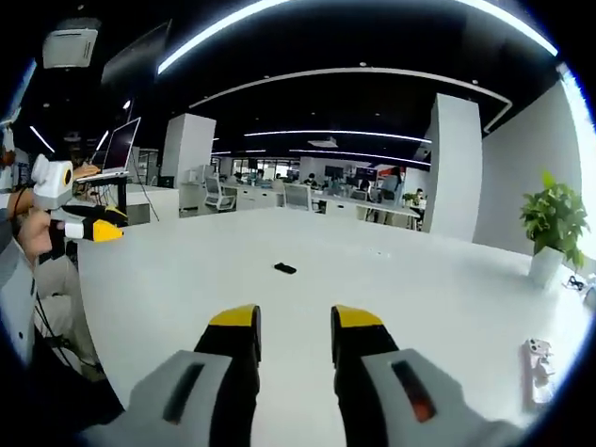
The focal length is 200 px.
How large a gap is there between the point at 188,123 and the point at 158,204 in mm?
3298

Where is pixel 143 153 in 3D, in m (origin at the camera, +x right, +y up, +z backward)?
(-4.191, 1.875, -3.972)

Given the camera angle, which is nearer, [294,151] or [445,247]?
[445,247]

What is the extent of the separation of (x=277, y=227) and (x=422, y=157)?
5.099 meters

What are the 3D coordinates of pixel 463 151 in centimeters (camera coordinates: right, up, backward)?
(210.6, 90.1, -175.8)

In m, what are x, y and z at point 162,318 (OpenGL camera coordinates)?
(-0.166, -0.117, -0.182)

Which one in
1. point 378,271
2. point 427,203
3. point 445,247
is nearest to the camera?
point 378,271

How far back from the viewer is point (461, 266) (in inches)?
17.62

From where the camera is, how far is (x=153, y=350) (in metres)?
0.131

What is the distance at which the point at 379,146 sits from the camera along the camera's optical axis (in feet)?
14.559

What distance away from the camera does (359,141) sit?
4.462m

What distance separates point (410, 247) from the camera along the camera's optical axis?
0.627 m

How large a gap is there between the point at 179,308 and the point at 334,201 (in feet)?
8.095

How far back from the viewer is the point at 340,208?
252.3 centimetres

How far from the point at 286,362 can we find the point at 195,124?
5.284m

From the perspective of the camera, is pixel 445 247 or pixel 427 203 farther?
pixel 427 203

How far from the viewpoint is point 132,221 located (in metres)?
1.612

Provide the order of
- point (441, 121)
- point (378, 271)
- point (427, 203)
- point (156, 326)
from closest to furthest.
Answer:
point (156, 326) < point (378, 271) < point (441, 121) < point (427, 203)

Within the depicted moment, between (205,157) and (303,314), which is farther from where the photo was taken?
(205,157)

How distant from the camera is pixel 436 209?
2.103 metres

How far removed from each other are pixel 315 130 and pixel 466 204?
3.644 m

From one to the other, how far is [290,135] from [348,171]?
1.644 meters

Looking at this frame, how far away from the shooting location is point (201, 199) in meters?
3.839
